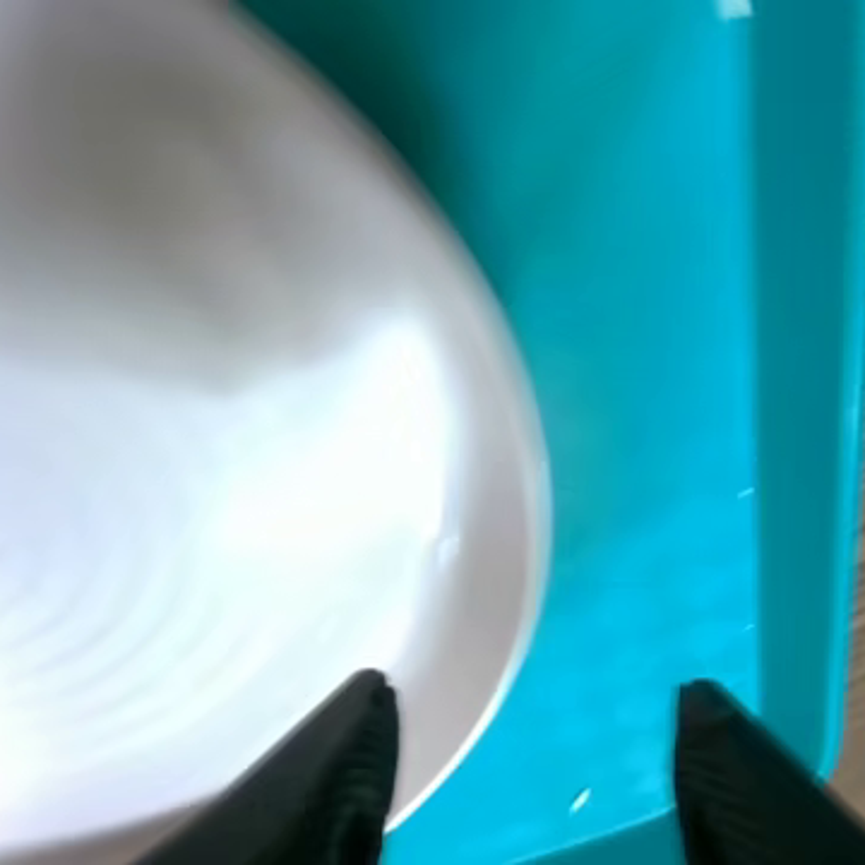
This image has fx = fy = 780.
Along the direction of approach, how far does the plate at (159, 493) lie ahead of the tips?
3.8 cm
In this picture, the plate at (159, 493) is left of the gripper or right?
left
